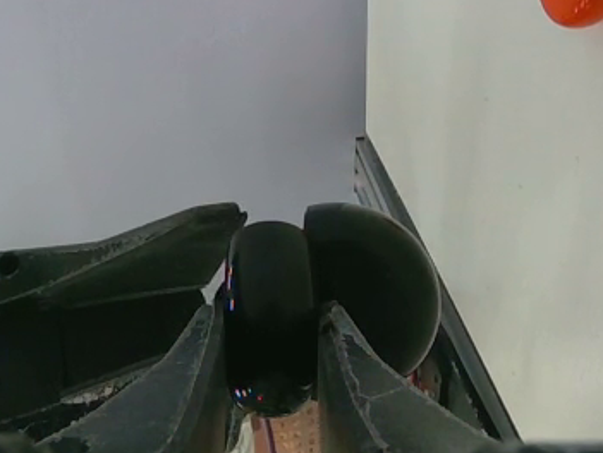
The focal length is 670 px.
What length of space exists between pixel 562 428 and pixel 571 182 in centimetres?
13.4

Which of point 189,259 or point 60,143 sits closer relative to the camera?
point 189,259

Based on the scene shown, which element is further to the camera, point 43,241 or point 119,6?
point 43,241

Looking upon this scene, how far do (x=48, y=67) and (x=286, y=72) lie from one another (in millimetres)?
275

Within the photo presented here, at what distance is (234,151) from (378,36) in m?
0.249

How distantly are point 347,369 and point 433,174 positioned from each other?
1.528 feet

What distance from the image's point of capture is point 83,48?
76.0 centimetres

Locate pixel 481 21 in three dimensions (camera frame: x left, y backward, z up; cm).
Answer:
(-11.1, -41.6, 12.6)

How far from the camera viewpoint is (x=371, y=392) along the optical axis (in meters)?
0.094

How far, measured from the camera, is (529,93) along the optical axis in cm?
36.0

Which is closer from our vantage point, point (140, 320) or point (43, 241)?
point (140, 320)

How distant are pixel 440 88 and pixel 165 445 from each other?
471 millimetres

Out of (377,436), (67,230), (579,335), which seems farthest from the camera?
(67,230)

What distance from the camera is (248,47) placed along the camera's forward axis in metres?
0.782

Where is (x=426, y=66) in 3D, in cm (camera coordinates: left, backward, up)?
(-10.0, -54.0, 12.8)

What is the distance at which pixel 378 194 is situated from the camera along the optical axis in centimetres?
72.3

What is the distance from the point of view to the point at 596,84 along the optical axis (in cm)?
29.3

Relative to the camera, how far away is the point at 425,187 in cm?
58.0

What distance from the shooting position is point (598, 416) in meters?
0.317

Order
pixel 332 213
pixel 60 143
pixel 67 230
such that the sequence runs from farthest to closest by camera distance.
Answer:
pixel 67 230 > pixel 60 143 > pixel 332 213

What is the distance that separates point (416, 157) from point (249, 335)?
48.0 cm

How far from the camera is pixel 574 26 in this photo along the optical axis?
28.4 centimetres

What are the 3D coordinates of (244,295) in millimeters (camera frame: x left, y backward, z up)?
(11, -134, -14)
